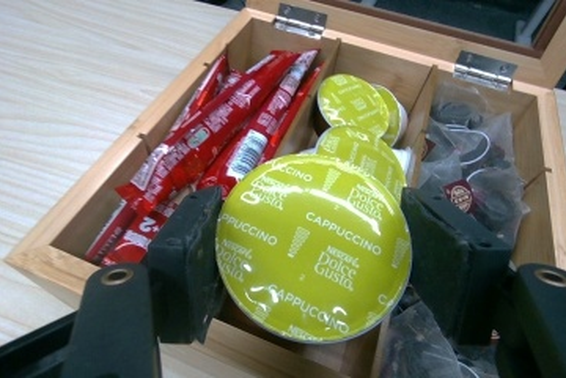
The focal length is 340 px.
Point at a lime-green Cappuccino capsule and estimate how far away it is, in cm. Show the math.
Location: (312, 244)
Opposite edges: (216, 248), (411, 248)
Size in pixels = 411 - 216 = 195 px
True size ≈ 4.5 cm
Distance = focal length * true size / size in pixels = 340 * 4.5 / 195 = 7.8 cm
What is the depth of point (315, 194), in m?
0.082
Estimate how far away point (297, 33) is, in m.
0.254
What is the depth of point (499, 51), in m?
0.223
